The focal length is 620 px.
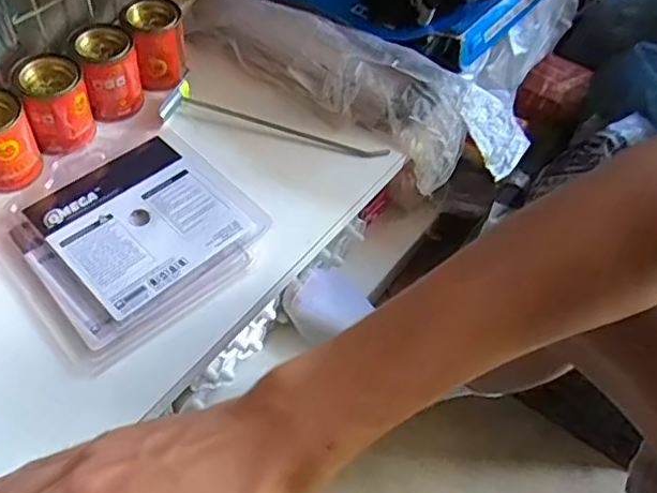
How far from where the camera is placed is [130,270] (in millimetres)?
460

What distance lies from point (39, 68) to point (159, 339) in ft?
0.832

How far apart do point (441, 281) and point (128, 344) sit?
247 mm

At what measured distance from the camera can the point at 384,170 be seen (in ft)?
1.895

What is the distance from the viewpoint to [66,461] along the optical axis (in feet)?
0.819

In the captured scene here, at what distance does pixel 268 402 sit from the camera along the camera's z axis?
10.72 inches

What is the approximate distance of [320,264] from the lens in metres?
0.786

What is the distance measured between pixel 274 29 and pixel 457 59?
0.575 feet

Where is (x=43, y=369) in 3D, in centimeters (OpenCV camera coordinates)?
(-19.8, 8.5, 42.3)

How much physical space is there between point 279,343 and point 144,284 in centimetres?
33.9

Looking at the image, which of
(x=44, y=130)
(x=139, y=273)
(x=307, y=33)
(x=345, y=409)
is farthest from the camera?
(x=307, y=33)

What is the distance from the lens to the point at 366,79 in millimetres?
560

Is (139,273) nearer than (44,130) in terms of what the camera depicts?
Yes

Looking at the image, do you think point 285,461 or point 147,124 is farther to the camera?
point 147,124

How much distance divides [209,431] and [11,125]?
0.333 m

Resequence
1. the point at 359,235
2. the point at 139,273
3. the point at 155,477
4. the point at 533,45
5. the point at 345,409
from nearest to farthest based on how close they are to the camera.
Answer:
the point at 155,477
the point at 345,409
the point at 139,273
the point at 533,45
the point at 359,235

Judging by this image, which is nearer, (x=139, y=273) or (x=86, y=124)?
(x=139, y=273)

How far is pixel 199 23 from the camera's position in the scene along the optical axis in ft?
2.116

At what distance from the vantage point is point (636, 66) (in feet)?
2.704

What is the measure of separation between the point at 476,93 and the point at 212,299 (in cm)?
27.0

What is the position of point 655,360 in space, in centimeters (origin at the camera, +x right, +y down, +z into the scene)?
(16.9, 5.9, 33.0)

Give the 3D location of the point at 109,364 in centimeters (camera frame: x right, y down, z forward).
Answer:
(-15.3, 8.3, 42.6)

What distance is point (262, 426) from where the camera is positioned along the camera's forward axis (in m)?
0.264
